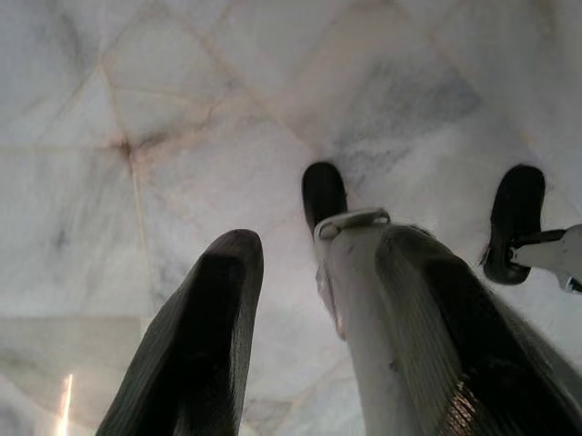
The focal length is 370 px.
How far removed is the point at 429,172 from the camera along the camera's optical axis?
616 millimetres

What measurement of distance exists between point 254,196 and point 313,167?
115 millimetres

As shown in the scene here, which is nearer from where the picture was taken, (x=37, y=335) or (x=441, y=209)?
(x=441, y=209)

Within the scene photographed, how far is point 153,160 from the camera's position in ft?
2.108

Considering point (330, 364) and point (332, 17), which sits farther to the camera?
point (330, 364)

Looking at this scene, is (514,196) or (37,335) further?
(37,335)

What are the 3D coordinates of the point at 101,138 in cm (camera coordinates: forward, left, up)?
(64.3, 33.7, 14.4)

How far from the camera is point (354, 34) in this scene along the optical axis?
22.97 inches

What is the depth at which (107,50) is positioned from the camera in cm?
61.5

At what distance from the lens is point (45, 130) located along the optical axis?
64.9 centimetres

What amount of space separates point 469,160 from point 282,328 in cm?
44.2

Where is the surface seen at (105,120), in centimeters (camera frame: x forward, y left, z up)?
(63.6, 32.5, 17.4)

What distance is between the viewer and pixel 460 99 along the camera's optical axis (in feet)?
1.940

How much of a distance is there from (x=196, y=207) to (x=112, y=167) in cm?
16.7

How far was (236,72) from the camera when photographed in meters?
0.605

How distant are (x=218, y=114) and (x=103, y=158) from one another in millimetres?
224

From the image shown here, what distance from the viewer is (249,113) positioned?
616 millimetres

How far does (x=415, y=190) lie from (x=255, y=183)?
0.273 metres

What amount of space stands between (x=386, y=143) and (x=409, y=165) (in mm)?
54

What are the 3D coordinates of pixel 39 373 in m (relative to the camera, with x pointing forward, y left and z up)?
(0.746, 0.516, -0.314)

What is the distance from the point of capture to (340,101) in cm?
60.4
